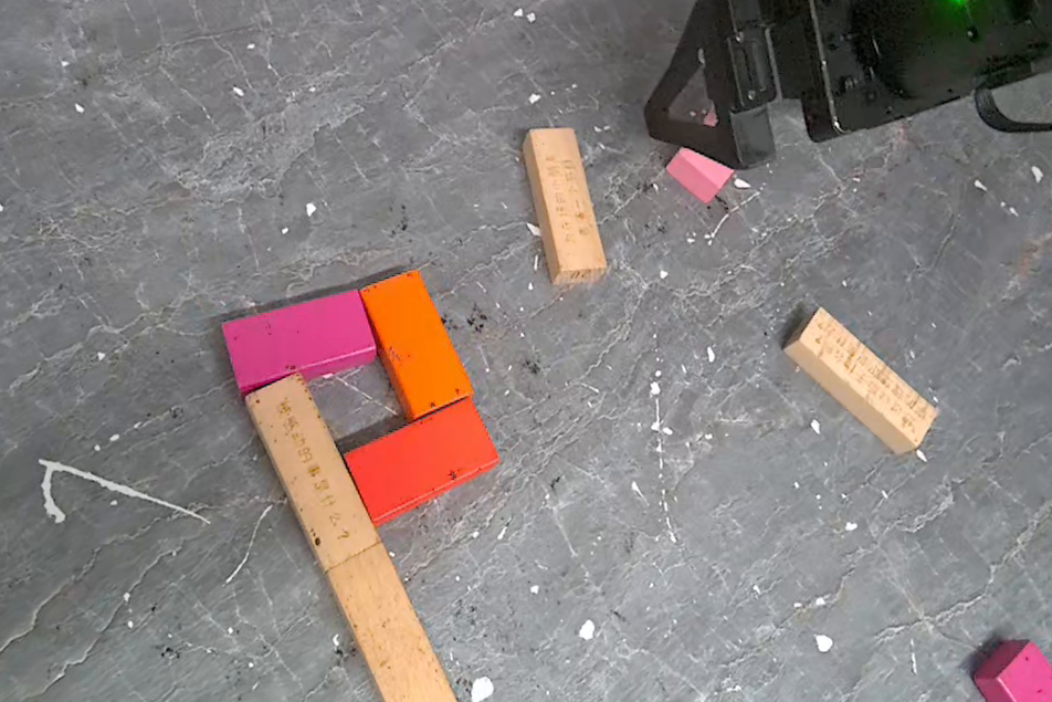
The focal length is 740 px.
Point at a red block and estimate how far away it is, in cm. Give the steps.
Position in the image: (423, 459)
Edge pixels: (359, 491), (485, 431)
Span in the image = √((485 - 359)² + (491 - 431)²) = 140 px
Real span ≈ 5.9 cm
Distance = focal length · real span / span in the image = 740 · 5.9 / 140 = 31.2 cm
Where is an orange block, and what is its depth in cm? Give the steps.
Position in the image: (430, 381)
Edge pixels: (387, 281), (441, 407)
Span in the image = √((441 - 387)² + (407 - 281)²) = 137 px
Real span ≈ 5.9 cm
Distance = focal length · real span / span in the image = 740 · 5.9 / 137 = 31.9 cm
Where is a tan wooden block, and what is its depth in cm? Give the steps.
Position in the image: (828, 348)
Edge pixels: (803, 330), (923, 438)
Span in the image = √((923 - 803)² + (438 - 330)²) = 161 px
Real span ≈ 7.6 cm
Distance = focal length · real span / span in the image = 740 · 7.6 / 161 = 34.9 cm
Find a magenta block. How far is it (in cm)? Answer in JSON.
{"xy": [1027, 694], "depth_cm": 33.0}
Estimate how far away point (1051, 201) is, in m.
0.45
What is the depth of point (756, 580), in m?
0.34
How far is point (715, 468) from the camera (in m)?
0.35
